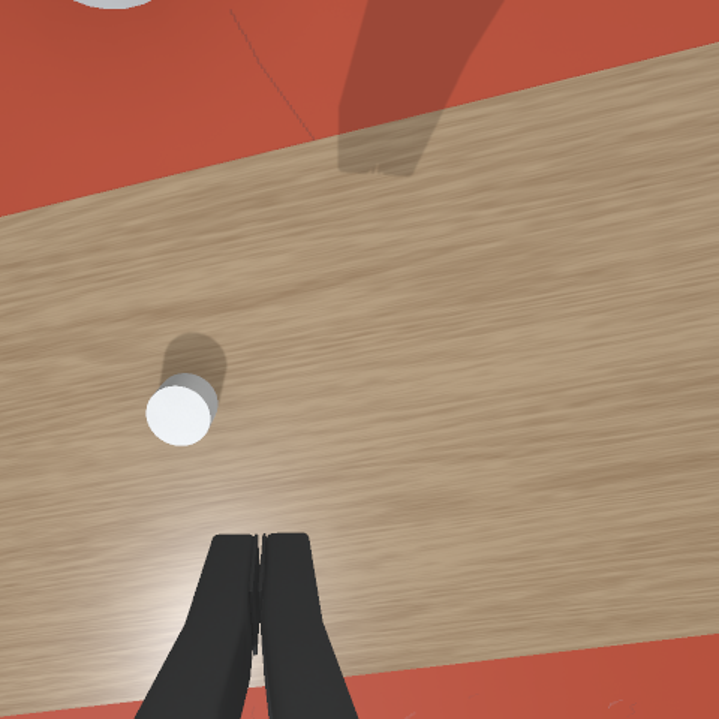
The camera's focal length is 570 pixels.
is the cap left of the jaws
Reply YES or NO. YES
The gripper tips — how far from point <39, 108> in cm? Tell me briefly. The distance from the fingertips to point <39, 108> is 15.4 centimetres.
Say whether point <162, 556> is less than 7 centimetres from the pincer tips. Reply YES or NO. NO
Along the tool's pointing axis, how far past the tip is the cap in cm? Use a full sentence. Ignoring sideways offset, the cap is ahead of the fingertips along the gripper's pointing direction by 6.8 centimetres.
